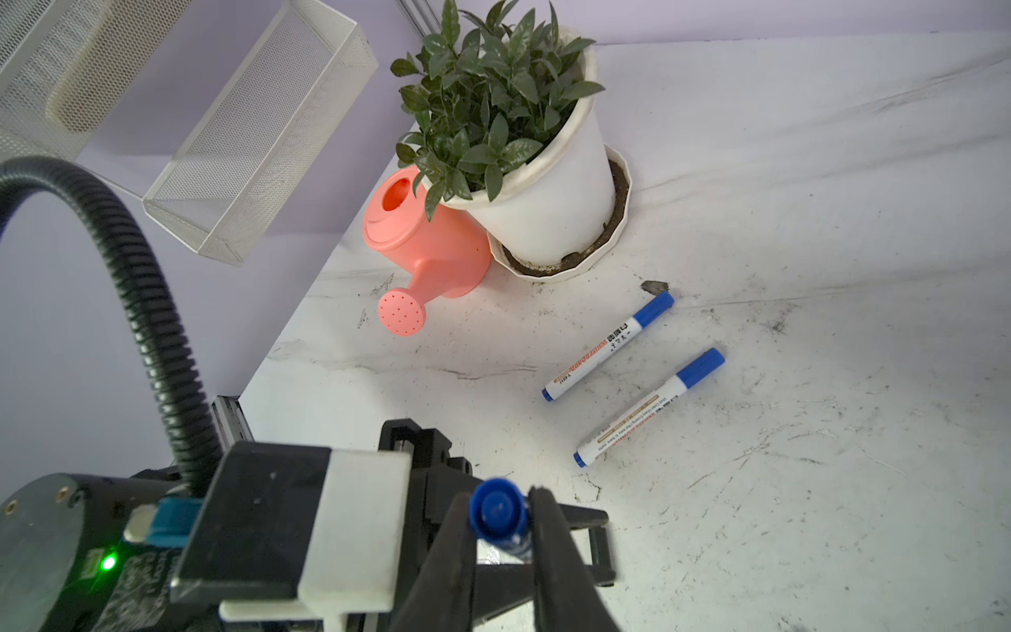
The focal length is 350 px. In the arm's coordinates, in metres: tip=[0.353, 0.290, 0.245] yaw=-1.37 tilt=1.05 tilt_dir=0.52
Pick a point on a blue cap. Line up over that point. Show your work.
Blue cap: at (497, 512)
Going straight down, the gripper lands at: (643, 518)
Offset right in the image: about 0.009 m, after correcting for the viewing angle (in raw pixels, the point is left of the landing spot)
Offset up in the image: about -0.001 m
Image right, in the arm's axes = (cos(yaw), sin(yaw)) = (cos(-1.37), sin(-1.37)) = (0.199, -0.980)
Image up, in the arm's axes = (-sin(yaw), cos(yaw)) = (0.980, 0.199)
Move = offset right * image right + offset up * image up = 0.009 * (0.199, -0.980) + (-0.001) * (0.980, 0.199) = (0.001, -0.009) m
Target = tip + move = (0.353, 0.290) + (0.001, -0.009) = (0.354, 0.281) m
Distance to move = sqrt(0.001^2 + (-0.009)^2) = 0.009 m
Lined up before the move (within 0.02 m)? 0.009 < 0.02, so yes
